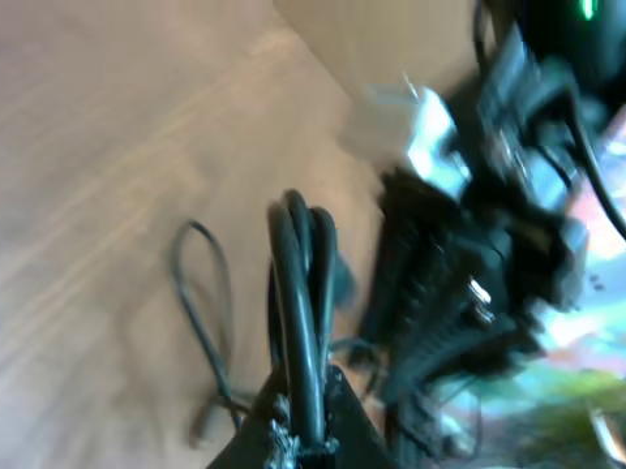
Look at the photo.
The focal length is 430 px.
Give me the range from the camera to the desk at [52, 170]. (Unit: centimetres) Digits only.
30.2
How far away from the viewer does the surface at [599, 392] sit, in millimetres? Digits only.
1335
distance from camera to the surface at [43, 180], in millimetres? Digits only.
292
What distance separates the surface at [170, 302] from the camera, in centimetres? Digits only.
32.3
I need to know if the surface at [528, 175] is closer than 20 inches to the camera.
yes
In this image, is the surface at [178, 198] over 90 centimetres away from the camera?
no
